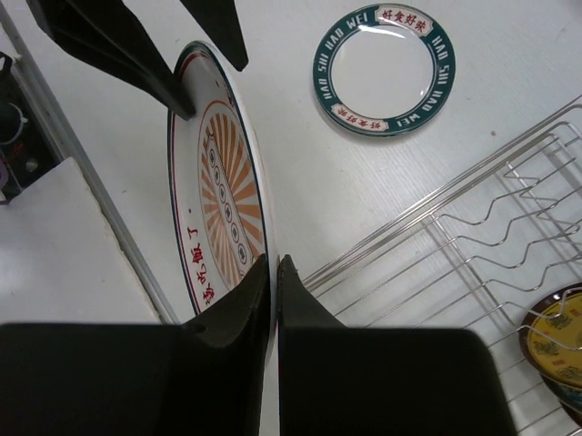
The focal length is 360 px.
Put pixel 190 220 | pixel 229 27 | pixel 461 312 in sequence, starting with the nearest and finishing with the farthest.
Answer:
1. pixel 229 27
2. pixel 190 220
3. pixel 461 312

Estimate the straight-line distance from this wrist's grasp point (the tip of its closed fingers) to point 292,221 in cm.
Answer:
32.6

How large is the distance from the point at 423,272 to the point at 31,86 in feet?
2.167

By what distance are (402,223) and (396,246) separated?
0.030m

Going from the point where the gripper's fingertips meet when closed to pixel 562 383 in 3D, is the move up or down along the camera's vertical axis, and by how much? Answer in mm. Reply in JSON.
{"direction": "down", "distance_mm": 129}

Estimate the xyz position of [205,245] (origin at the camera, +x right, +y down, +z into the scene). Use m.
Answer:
(-0.061, 0.016, 0.254)

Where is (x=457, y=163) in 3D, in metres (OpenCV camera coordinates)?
(0.212, -0.076, 0.451)

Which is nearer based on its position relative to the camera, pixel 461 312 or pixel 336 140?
pixel 461 312

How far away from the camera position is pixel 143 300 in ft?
1.600

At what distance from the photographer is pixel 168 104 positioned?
8.30 inches

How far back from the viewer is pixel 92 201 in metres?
0.518

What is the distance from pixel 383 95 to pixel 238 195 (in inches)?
13.66

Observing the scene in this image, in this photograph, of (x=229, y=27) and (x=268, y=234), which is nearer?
(x=268, y=234)

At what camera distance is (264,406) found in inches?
2.45

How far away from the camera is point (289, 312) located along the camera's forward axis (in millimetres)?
85

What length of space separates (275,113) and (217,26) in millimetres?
288

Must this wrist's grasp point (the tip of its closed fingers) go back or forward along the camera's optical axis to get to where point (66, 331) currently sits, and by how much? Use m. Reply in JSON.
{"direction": "back", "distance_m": 0.116}

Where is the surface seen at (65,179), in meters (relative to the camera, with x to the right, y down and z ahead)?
(-0.338, -0.066, 0.529)

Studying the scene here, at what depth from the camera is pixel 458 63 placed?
466 mm

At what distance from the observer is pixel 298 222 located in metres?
0.473

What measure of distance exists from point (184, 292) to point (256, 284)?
40.8 centimetres

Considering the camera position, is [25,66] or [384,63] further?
[25,66]

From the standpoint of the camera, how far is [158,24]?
0.542m

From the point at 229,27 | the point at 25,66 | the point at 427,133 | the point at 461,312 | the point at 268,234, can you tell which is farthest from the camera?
the point at 25,66

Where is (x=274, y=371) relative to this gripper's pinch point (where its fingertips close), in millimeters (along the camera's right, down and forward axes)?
(4, 3, -103)

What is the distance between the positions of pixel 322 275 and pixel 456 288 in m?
0.164

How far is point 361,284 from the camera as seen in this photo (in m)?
0.451
